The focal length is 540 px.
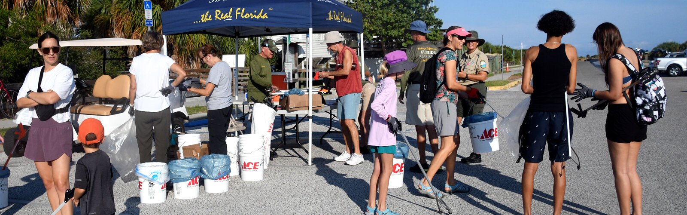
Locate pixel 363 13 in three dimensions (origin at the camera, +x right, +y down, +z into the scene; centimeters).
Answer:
(108, -518, 2966)

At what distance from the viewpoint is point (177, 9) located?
706cm

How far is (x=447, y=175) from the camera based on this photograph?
5543mm

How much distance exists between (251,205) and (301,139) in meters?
4.17

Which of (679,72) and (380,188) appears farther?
(679,72)

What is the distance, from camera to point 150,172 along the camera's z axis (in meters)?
5.18

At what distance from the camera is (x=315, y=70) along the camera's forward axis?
23.9 meters

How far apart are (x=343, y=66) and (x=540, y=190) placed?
9.54 feet

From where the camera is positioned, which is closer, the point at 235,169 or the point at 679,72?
the point at 235,169

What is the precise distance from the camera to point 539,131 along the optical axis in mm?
4141

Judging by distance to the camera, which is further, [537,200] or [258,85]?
[258,85]

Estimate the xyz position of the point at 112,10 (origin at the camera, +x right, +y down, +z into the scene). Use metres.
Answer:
(-7.32, -3.07, 17.02)

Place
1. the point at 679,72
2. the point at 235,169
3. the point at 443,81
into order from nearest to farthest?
1. the point at 443,81
2. the point at 235,169
3. the point at 679,72

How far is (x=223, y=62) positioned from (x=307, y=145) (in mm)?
2697

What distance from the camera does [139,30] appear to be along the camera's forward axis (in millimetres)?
16719

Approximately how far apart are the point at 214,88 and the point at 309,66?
1.20m

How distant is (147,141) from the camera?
5684 millimetres

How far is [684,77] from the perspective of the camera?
2828cm

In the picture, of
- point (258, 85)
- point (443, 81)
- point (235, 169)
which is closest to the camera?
point (443, 81)

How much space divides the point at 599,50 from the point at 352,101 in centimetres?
355

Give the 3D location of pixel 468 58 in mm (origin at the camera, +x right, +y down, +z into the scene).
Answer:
(1540, -602, 6625)

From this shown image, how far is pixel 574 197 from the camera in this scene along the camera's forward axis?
208 inches

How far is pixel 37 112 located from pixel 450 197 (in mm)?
3755
